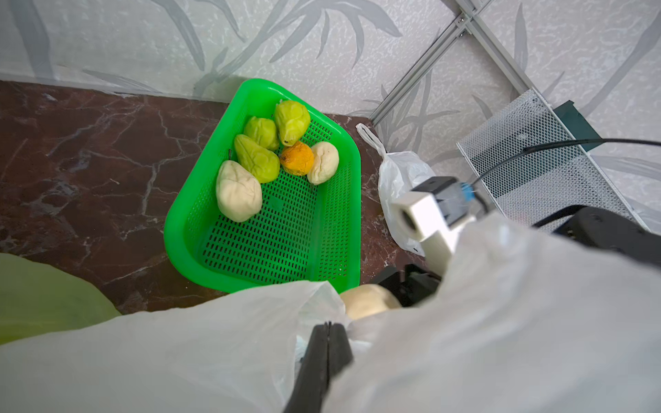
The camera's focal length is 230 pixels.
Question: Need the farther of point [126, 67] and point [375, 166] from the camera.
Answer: Point [375, 166].

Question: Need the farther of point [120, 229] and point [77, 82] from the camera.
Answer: Point [77, 82].

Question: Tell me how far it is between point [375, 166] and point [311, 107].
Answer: ~302mm.

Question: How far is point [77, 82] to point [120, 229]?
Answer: ~245mm.

